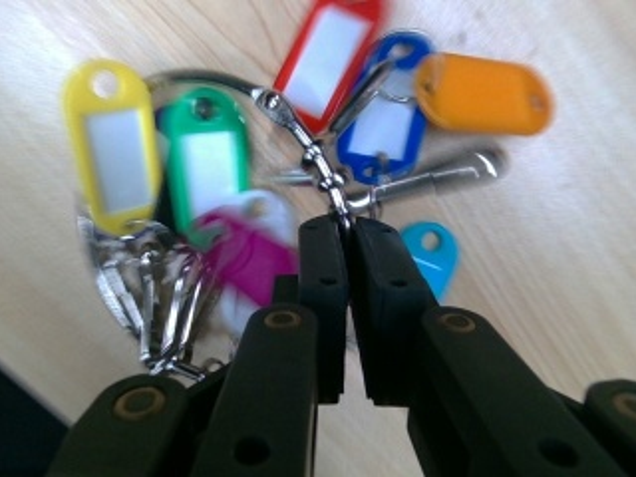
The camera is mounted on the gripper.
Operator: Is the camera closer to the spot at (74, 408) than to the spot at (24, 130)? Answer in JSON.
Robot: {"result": false}
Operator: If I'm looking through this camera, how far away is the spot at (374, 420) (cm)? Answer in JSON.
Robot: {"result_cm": 15.7}
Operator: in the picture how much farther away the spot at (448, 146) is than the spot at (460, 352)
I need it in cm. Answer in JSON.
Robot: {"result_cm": 7.1}
